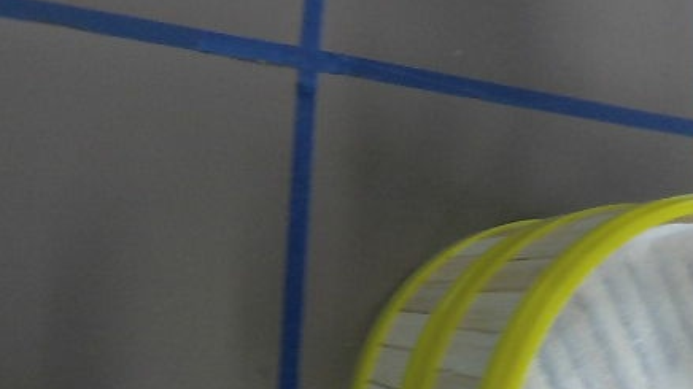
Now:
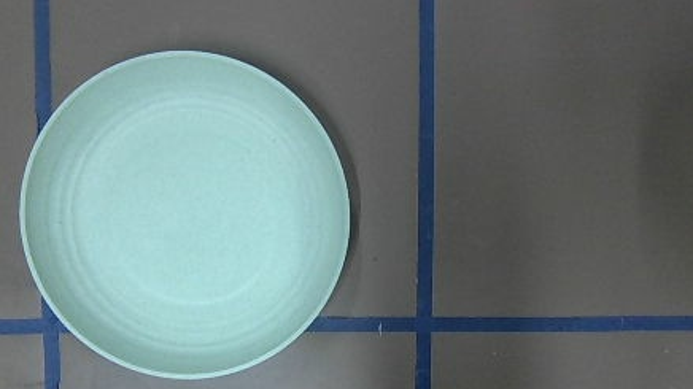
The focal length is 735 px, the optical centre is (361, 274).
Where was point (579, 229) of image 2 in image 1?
out of view
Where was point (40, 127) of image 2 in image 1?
out of view
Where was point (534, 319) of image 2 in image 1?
out of view
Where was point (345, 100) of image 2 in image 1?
out of view
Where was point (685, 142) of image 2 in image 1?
[124, 307]
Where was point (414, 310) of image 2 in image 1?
out of view
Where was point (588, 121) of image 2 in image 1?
out of view
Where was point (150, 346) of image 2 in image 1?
out of view
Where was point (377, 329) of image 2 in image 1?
out of view
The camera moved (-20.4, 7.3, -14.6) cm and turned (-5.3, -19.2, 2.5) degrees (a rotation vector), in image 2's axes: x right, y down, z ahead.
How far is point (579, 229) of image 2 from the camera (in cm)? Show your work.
In image 1: out of view, so can't triangulate
Estimated depth ≈ 48.2 cm
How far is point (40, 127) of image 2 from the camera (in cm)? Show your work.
In image 1: out of view, so can't triangulate
Estimated depth ≈ 46.9 cm
